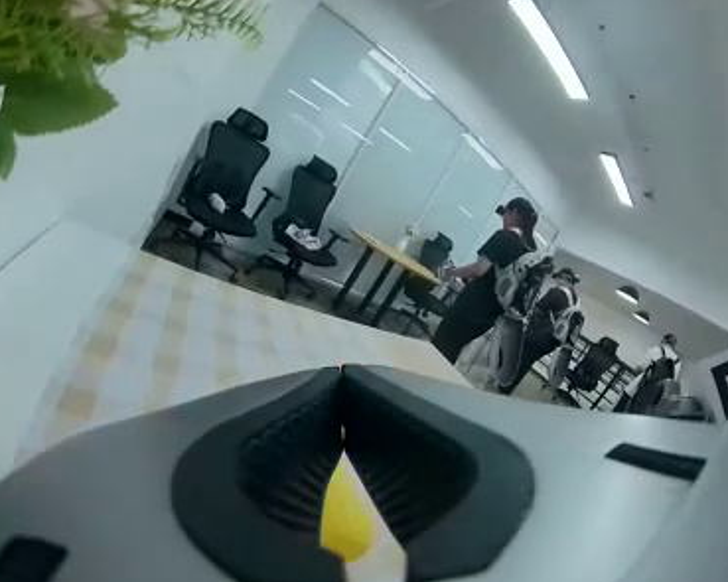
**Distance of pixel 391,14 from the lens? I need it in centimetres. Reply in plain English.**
The depth of pixel 391,14 is 208.6 centimetres.

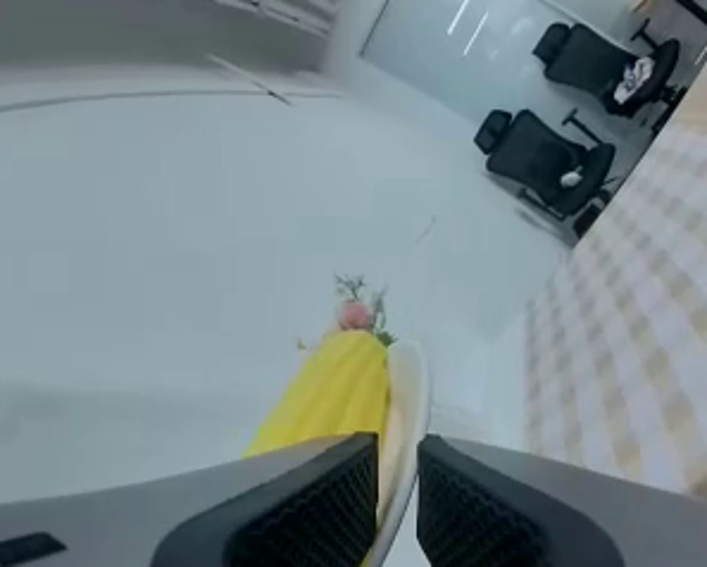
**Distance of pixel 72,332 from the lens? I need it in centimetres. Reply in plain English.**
The depth of pixel 72,332 is 47.6 centimetres.

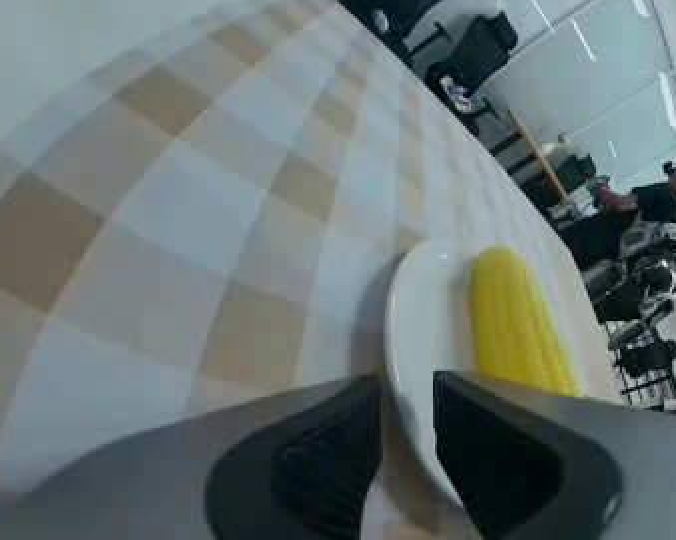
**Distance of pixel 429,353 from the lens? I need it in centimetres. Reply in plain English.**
The depth of pixel 429,353 is 14.2 centimetres.

